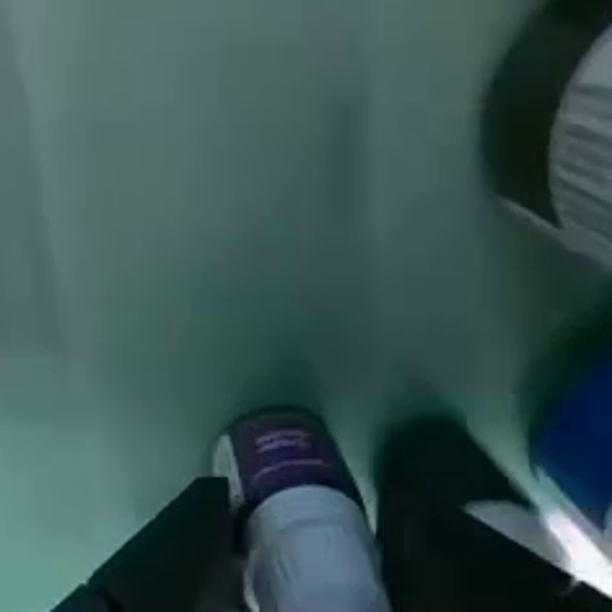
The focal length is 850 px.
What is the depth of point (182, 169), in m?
0.11
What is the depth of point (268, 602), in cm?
9.3
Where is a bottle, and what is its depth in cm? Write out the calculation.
Location: (317, 605)
Edges: (244, 571), (373, 541)
Size in the image = √((373 − 244)² + (571 − 541)²) = 132 px
Actual size ≈ 1.5 cm
Distance = focal length × actual size / size in the image = 850 × 1.5 / 132 = 9.7 cm
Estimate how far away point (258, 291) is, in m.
0.12
